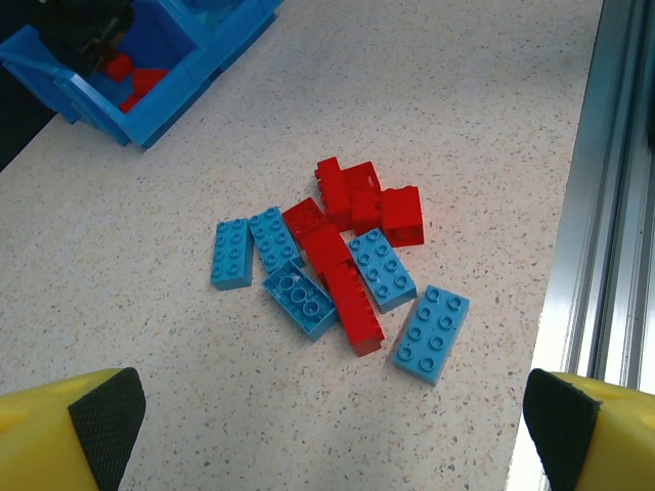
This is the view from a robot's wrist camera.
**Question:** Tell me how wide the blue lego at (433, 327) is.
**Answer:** 1.3 inches

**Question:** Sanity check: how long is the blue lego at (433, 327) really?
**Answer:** 2.5 inches

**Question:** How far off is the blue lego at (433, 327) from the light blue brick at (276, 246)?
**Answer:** 5.9 inches

